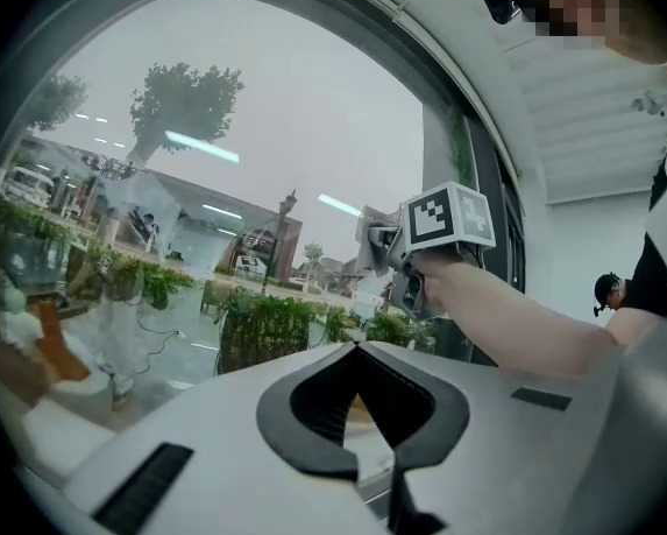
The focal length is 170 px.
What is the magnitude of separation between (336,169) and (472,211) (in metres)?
0.426

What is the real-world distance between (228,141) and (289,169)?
18.2 centimetres

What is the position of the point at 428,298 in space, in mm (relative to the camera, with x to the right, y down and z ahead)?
(122, 42, 205)

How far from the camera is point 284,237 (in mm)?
431

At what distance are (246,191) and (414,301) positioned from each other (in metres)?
0.427

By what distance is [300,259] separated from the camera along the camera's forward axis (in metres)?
0.448

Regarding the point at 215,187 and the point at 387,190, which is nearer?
the point at 215,187

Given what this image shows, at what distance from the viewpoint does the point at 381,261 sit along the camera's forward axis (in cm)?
32.4

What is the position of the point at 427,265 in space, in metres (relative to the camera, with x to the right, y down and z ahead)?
(0.110, -0.002, 0.189)

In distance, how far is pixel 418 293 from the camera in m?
0.211

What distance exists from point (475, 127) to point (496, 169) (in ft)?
1.259

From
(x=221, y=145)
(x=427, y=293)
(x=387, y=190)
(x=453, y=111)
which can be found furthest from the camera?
(x=453, y=111)

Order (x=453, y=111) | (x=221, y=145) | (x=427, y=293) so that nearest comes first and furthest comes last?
(x=427, y=293), (x=221, y=145), (x=453, y=111)

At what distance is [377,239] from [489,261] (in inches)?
27.93

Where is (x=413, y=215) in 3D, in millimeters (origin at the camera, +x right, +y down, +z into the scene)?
(92, -60, 184)

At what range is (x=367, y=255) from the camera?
31.8cm

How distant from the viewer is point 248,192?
0.386m

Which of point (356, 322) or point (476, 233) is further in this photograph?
point (356, 322)

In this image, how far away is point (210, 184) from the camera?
35.7 centimetres

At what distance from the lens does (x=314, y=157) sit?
446 mm

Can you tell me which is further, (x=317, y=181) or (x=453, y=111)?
(x=453, y=111)

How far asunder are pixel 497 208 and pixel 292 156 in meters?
0.922

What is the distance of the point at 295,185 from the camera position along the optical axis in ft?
1.404
